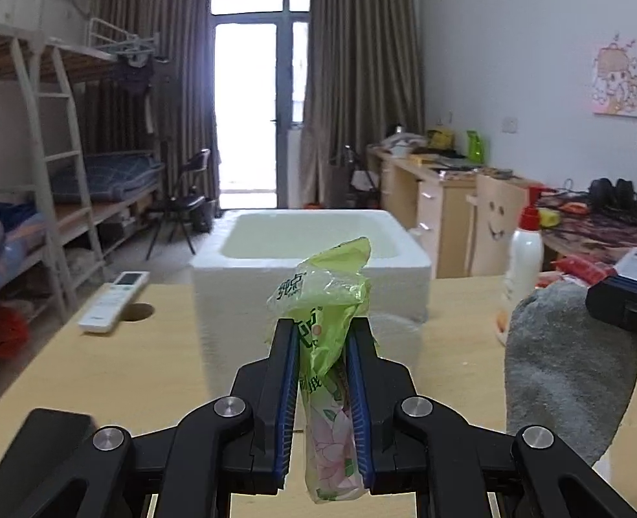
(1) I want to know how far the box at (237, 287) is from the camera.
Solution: about 27.8cm
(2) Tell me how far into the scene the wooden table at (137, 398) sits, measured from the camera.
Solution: about 35.8cm
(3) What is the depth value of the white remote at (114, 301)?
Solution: about 51.5cm
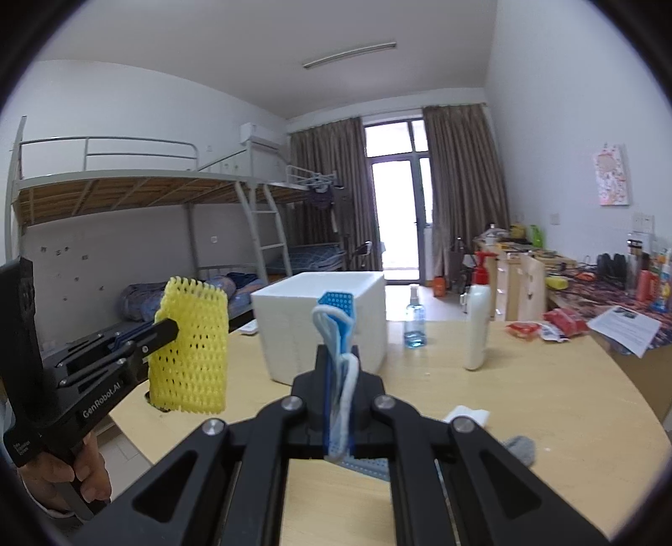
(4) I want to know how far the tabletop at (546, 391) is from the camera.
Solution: about 26.9cm
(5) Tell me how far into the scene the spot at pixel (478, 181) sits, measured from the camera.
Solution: about 297.0cm
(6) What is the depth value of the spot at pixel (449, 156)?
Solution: about 303.9cm
